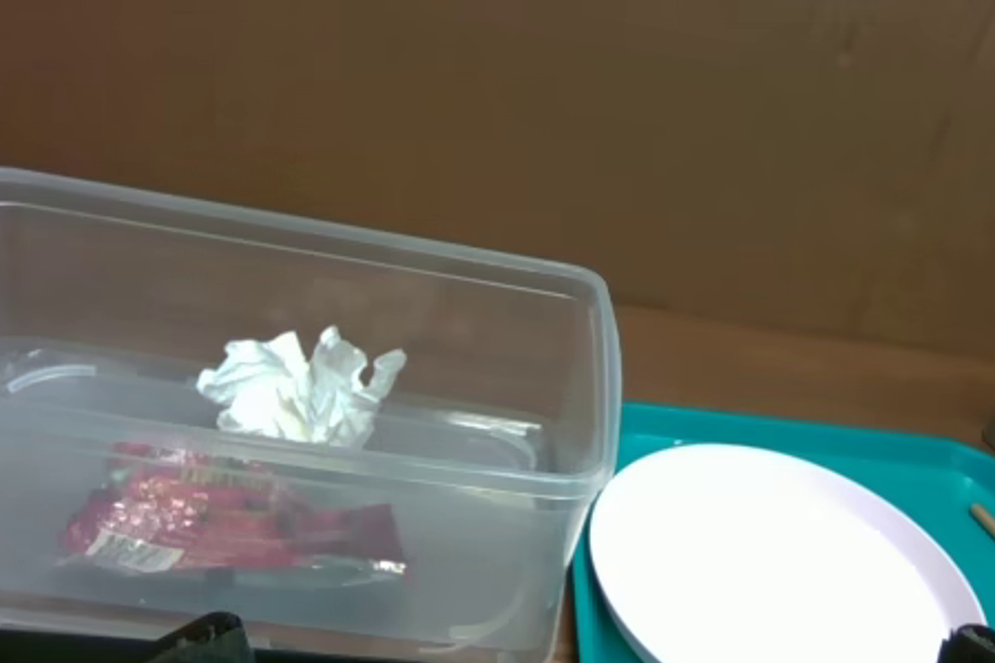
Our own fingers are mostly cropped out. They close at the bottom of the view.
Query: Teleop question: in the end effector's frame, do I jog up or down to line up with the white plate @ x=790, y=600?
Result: down
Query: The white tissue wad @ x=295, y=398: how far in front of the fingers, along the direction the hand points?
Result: 22.4 cm
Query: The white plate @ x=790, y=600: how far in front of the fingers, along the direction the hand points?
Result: 19.2 cm
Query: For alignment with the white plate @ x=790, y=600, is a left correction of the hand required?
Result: no
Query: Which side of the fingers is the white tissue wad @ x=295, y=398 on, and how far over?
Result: left by 13.9 cm
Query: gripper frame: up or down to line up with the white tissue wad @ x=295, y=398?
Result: down
